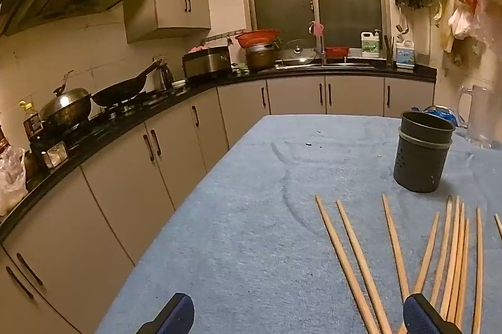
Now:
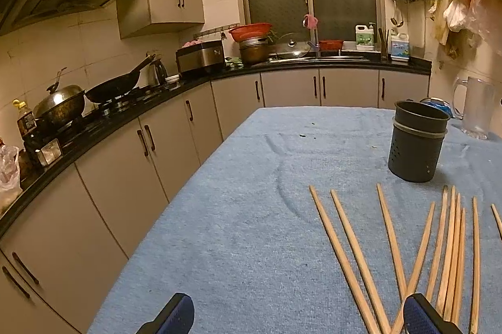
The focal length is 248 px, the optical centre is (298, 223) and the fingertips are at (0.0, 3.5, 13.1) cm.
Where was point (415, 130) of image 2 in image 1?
[421, 140]
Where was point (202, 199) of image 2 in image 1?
[209, 207]
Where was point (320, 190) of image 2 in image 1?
[326, 200]
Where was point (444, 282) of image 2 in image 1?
[447, 293]
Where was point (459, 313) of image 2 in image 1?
[461, 323]
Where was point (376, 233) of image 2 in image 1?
[380, 243]
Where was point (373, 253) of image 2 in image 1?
[377, 264]
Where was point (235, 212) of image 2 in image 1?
[241, 221]
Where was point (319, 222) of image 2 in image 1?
[325, 233]
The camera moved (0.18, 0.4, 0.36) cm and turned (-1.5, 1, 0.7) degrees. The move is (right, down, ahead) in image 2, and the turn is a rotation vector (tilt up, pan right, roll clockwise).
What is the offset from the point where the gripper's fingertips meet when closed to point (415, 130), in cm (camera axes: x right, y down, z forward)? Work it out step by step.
Match in image 1: (421, 140)
Lens distortion: too large to triangulate
Depth ~ 27.4 cm
Right of the camera ~ 14.9 cm
Down from the camera ~ -11.8 cm
Offset = (right, down, depth) - fingertips = (14.9, -11.8, 27.4) - (0.0, 3.5, 13.1) = (14.9, -15.3, 14.3) cm
Is that point where the fingertips would close? no
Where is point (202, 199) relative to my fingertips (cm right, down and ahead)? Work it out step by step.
Match in image 1: (209, 207)
Lens distortion: small
Without the rotation = (209, 207) rotated by (1.5, -1, -0.7) degrees = (204, 201)
Shift in x = 204 - 202 = 2 px, too small to triangulate
Depth ~ 32.3 cm
Right of the camera ~ -13.2 cm
Down from the camera ~ -3.3 cm
Offset = (right, down, depth) - fingertips = (-13.2, -3.3, 32.3) - (0.0, 3.5, 13.1) = (-13.2, -6.8, 19.2) cm
Is that point where the fingertips would close? no
